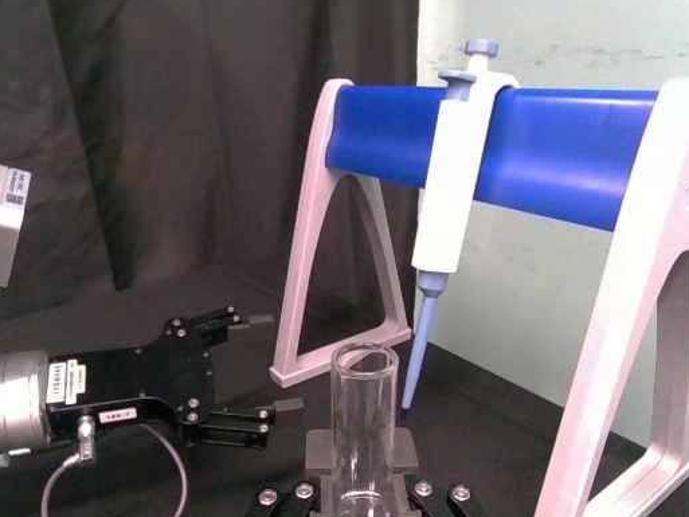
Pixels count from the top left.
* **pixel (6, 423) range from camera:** 278 mm.
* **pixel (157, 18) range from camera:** 671 mm.
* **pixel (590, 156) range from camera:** 282 mm.
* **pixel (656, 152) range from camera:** 249 mm.
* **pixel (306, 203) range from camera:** 475 mm.
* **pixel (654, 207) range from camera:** 249 mm.
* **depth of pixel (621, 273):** 261 mm.
